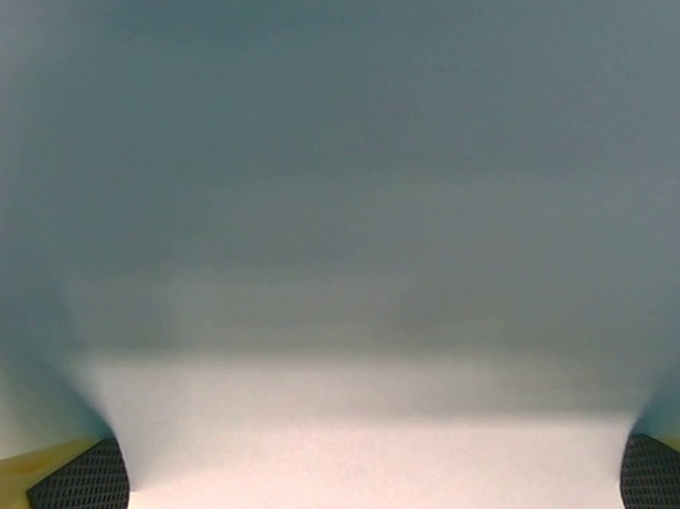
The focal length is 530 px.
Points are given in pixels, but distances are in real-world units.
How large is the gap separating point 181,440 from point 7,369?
3.0 cm

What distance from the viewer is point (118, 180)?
2.89 inches

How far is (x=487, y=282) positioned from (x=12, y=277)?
7.0 centimetres

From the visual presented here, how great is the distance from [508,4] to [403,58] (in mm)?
14

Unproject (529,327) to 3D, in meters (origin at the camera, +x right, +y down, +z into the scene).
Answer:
(0.030, 0.011, 0.081)

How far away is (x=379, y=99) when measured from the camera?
2.67 inches

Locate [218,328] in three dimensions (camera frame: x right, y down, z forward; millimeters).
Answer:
(-19, 12, 82)

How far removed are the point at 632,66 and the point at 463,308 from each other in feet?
0.13

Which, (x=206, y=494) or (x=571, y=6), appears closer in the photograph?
(x=571, y=6)

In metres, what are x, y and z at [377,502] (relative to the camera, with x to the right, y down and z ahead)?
(0.007, 0.046, 0.097)

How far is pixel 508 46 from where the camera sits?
2.55 inches

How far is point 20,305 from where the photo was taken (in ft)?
0.27

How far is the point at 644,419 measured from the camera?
0.09m

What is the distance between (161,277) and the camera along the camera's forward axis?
0.260 feet

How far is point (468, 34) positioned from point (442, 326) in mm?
42

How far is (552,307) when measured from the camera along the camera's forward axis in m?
0.08

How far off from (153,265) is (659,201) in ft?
0.24

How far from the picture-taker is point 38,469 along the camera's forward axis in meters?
0.08

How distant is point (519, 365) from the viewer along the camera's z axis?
0.08m

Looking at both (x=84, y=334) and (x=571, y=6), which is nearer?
(x=571, y=6)

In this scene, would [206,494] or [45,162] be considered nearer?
[45,162]
